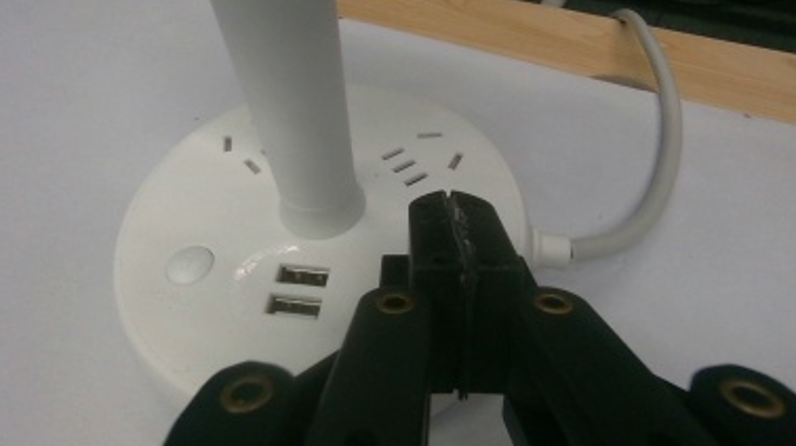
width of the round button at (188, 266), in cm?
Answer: Around 1.1 cm
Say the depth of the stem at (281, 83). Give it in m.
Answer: Around 0.088 m
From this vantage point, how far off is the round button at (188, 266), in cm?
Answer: Around 12.0 cm
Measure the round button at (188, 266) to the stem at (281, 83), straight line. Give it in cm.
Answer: Around 6.0 cm
